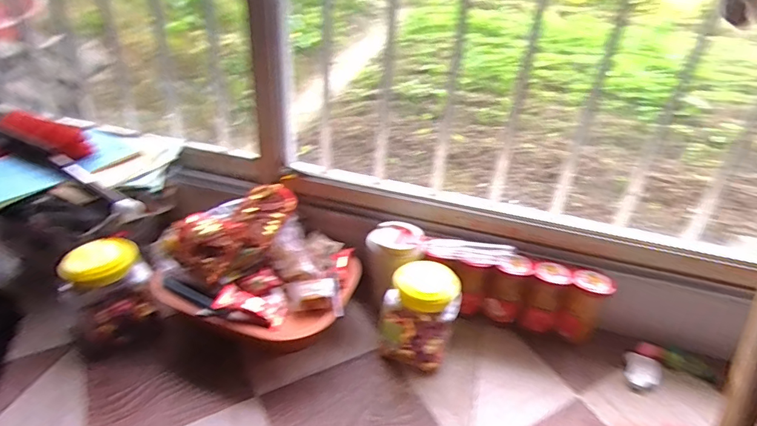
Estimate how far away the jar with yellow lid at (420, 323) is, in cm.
68.7
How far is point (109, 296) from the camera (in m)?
0.64
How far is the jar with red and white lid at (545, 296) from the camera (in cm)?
75.1
